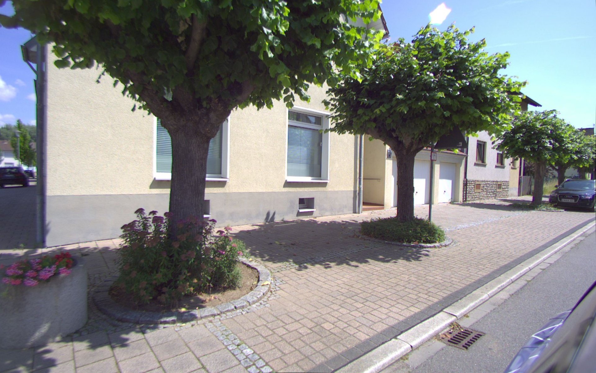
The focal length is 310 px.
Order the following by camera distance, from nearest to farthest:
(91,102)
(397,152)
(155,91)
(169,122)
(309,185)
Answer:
(155,91), (169,122), (91,102), (397,152), (309,185)

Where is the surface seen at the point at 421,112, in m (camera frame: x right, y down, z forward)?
(2.62, -1.38, 6.33)

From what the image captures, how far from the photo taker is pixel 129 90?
355 cm

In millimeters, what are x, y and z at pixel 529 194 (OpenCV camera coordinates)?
(18940, 891, 24827)

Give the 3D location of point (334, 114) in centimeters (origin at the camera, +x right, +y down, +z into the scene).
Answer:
(91, -147, 692)

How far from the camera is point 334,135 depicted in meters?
10.3

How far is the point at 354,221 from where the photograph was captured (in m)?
9.31

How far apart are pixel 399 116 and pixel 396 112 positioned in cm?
21

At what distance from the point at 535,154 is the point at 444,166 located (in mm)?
4199

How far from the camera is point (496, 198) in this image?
1979cm

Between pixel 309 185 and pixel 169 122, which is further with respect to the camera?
pixel 309 185

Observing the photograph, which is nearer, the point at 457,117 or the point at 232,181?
the point at 457,117

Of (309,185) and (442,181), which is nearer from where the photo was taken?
(309,185)

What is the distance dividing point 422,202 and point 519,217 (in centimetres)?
414

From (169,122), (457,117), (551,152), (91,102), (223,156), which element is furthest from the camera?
(551,152)

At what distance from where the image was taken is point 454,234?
7.94 m

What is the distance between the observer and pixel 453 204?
15.3 meters

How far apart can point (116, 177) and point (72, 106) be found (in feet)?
4.83

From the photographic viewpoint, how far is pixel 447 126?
6.84m

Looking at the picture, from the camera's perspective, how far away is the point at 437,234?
6975 mm

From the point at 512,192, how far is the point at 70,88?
26597 millimetres

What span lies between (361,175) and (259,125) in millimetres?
6545

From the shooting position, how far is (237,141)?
8.02 meters
